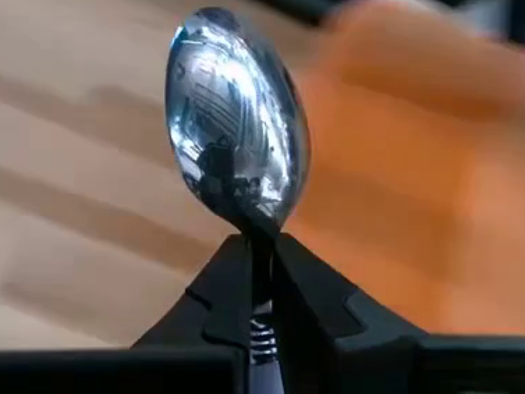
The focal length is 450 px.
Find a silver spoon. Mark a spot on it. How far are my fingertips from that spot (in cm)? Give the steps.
Where the fingertips would meet: pixel (259, 253), depth ≈ 10.9 cm
Silver spoon: pixel (237, 120), depth ≈ 8.9 cm
Forward = object depth − fingertip depth = 8.9 − 10.9 = -2.0 cm
Right of the fingertips ≈ -0.6 cm
Down from the fingertips ≈ -3.0 cm
Straight-line distance = √(forward² + right² + down²) = √((-2.0)² + (-0.6)² + (-3.0)²) = 3.7 cm
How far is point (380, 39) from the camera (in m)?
0.20
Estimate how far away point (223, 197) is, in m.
0.09
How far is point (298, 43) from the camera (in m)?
0.24
